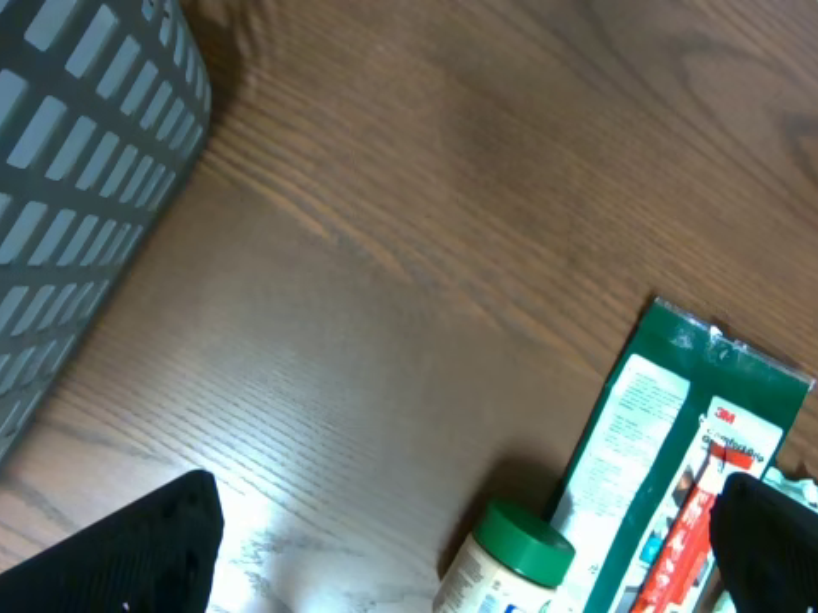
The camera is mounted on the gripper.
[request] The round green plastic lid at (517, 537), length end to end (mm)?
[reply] ~60 mm
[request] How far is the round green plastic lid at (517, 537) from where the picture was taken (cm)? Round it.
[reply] ~34 cm
